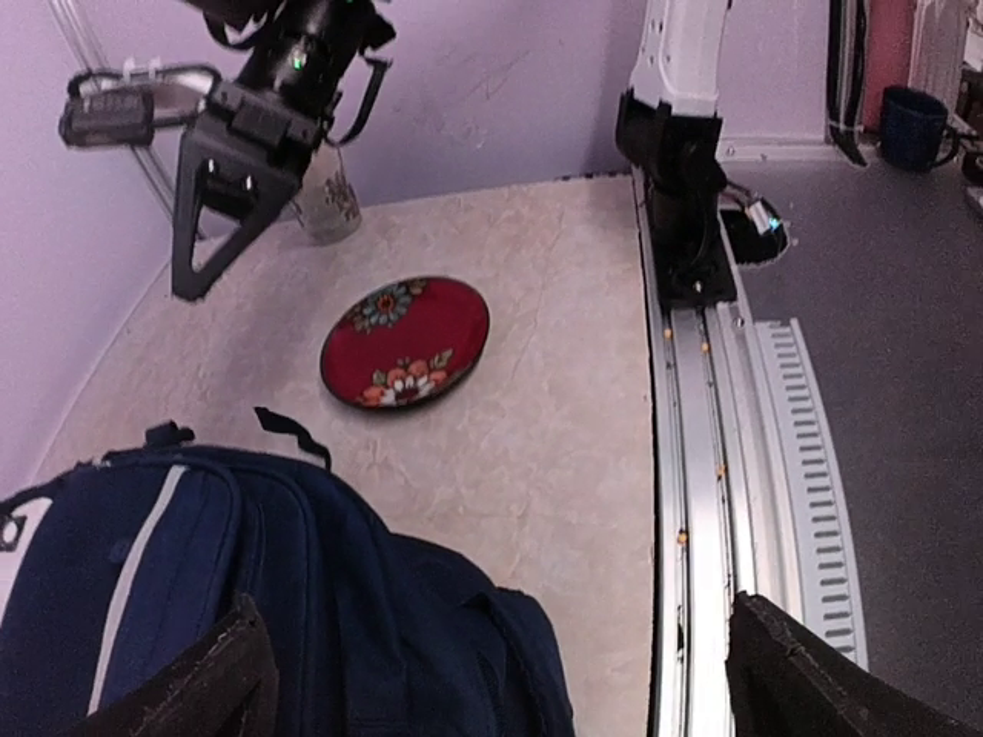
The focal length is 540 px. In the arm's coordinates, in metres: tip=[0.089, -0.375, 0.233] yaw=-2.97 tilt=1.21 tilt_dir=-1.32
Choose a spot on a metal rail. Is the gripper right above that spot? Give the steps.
Metal rail: pixel (724, 505)
Where the gripper would land: (585, 726)
Gap right in the image ≈ 0.103 m
Gap up in the image ≈ 0.127 m
Image right, in the arm's axes = (cos(yaw), sin(yaw)) = (cos(-2.97), sin(-2.97)) = (-0.985, -0.171)
Image up, in the arm's axes = (-sin(yaw), cos(yaw)) = (0.171, -0.985)
Move = gap right × image right + gap up × image up = 0.103 × (-0.985, -0.171) + 0.127 × (0.171, -0.985) = (-0.080, -0.143) m
Goal = tip + move = (0.089, -0.375) + (-0.080, -0.143) = (0.009, -0.518) m
Distance to move = √((-0.080)² + (-0.143)²) = 0.164 m
Lined up (within 0.02 m)? 0.164 ≥ 0.02, so no
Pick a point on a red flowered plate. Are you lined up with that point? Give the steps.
Red flowered plate: pixel (404, 343)
Where the gripper would land: (585, 726)
Gap right in the image ≈ -0.128 m
Gap up in the image ≈ 0.322 m
Image right, in the arm's axes = (cos(yaw), sin(yaw)) = (cos(-2.97), sin(-2.97)) = (-0.985, -0.171)
Image up, in the arm's axes = (-sin(yaw), cos(yaw)) = (0.171, -0.985)
Move = gap right × image right + gap up × image up = -0.128 × (-0.985, -0.171) + 0.322 × (0.171, -0.985) = (0.181, -0.295) m
Goal = tip + move = (0.089, -0.375) + (0.181, -0.295) = (0.270, -0.670) m
Distance to move = √(0.181² + (-0.295)²) = 0.346 m
Lined up (within 0.02 m)? 0.346 ≥ 0.02, so no
